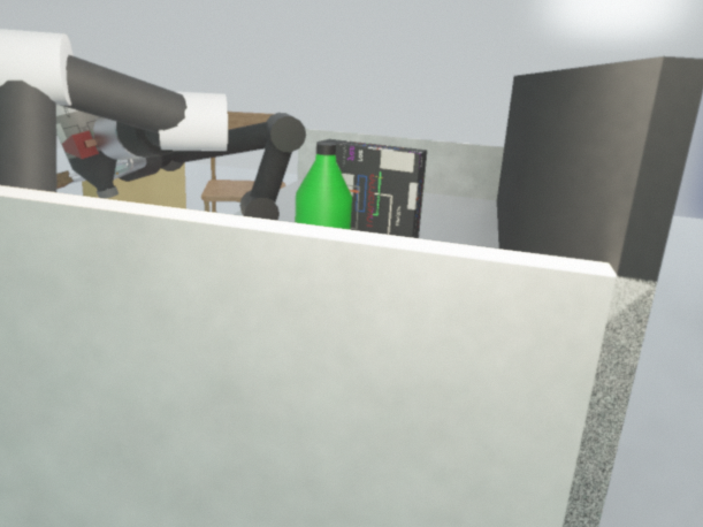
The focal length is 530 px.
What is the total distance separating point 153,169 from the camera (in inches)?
44.80

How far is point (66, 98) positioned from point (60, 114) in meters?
0.29

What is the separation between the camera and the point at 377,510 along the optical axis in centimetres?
36.0

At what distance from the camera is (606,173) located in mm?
317

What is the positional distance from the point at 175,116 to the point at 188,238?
0.33 m

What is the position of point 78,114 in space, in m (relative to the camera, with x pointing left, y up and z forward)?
(0.397, 0.219, 0.782)

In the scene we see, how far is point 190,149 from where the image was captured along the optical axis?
0.65 m

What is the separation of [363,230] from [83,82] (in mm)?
516

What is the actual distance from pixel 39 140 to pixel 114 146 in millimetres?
214

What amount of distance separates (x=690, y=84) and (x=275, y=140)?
83.2 centimetres

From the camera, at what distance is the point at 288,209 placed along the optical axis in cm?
162.6

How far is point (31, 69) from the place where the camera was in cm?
49.7

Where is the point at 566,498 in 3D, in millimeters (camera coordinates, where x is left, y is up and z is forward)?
(-129, -140, 323)

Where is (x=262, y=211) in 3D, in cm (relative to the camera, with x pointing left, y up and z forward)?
(17.1, 10.3, 103.9)

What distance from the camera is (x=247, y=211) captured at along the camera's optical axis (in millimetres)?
1030

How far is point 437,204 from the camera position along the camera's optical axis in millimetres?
1811

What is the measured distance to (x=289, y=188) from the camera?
190.9cm
